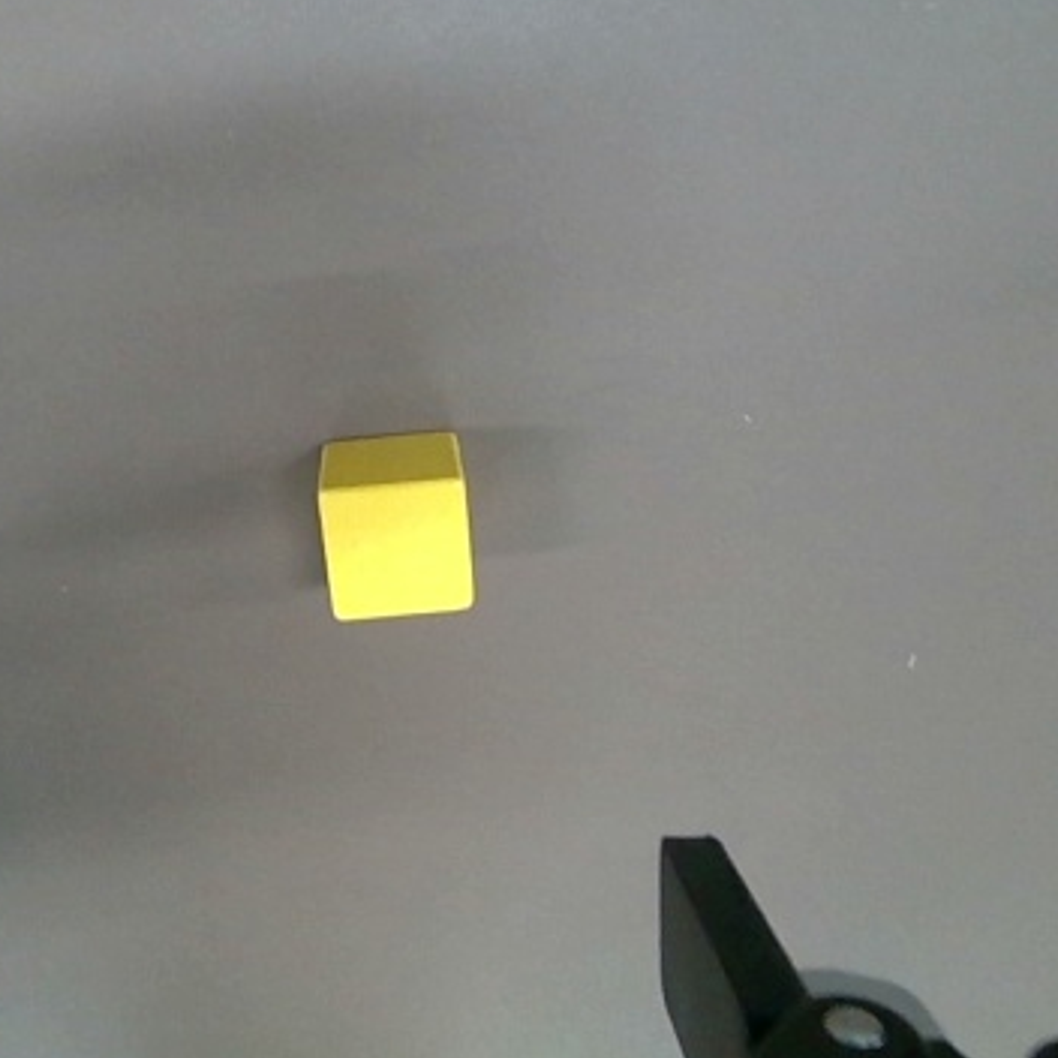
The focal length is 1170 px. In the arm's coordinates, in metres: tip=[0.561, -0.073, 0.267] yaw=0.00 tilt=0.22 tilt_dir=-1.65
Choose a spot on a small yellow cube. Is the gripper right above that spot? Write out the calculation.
Small yellow cube: pixel (395, 527)
Spot straight below the gripper: (369, 352)
Offset right in the picture ≈ 0.009 m
Offset up in the picture ≈ -0.048 m
Picture right, in the arm's axes = (cos(yaw), sin(yaw)) = (cos(0.00), sin(0.00)) = (1.000, 0.000)
Picture up, in the arm's axes = (-sin(yaw), cos(yaw)) = (0.000, 1.000)
Move = offset right * picture right + offset up * picture up = 0.009 * (1.000, 0.000) + (-0.048) * (0.000, 1.000) = (0.009, -0.048) m
New position = tip + move = (0.561, -0.073) + (0.009, -0.048) = (0.570, -0.121) m
Length of the move = sqrt(0.009^2 + (-0.048)^2) = 0.049 m
Lined up (within 0.02 m)? 0.049 >= 0.02, so no
